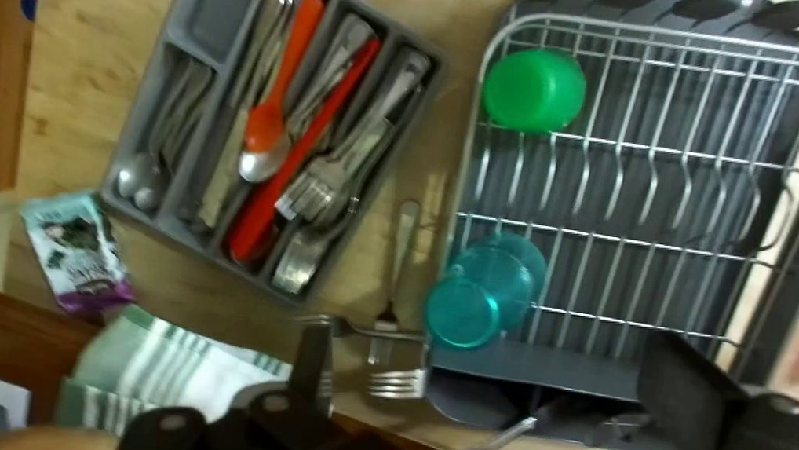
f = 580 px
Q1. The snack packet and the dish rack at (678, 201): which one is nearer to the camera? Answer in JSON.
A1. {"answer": "dish rack"}

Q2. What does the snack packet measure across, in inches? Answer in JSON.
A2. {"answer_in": 3.5}

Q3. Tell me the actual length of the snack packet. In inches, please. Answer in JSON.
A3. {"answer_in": 5.3}

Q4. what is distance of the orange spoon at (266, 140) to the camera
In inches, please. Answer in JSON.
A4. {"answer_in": 23.0}

